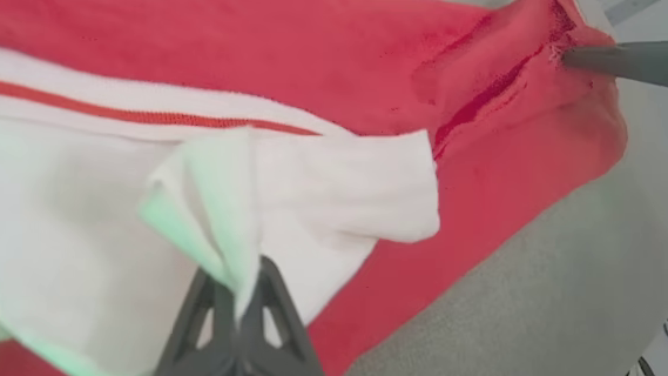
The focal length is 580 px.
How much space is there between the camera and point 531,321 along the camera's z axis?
11.59 inches

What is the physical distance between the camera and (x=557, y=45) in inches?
15.44

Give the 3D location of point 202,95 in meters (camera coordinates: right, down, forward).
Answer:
(-0.046, -0.032, 0.190)

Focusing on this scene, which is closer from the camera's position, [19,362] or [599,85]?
[19,362]

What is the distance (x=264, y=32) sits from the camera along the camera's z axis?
0.746 feet

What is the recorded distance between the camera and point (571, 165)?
0.377 metres

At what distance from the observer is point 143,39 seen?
18.4 cm

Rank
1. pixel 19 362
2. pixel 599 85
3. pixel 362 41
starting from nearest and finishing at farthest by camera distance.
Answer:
pixel 19 362 → pixel 362 41 → pixel 599 85

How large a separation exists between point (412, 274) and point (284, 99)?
0.092m

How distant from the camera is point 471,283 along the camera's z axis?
27.4 cm

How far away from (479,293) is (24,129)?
21.0cm

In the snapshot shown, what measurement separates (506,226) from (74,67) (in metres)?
0.228

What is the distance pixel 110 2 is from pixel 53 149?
6.4 centimetres

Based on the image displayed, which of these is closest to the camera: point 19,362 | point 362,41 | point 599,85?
point 19,362

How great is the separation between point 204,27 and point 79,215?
0.316 ft

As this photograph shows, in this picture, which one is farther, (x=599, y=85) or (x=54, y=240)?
(x=599, y=85)

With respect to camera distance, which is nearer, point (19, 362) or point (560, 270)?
point (19, 362)

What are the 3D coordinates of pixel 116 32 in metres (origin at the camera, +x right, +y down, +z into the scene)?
(-0.072, -0.052, 0.177)

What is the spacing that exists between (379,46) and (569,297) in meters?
0.170

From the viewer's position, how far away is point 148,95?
175mm

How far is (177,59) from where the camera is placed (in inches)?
7.51

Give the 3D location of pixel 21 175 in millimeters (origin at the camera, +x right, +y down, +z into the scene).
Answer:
(-82, -3, 137)

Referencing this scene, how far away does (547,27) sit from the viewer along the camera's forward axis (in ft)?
1.268
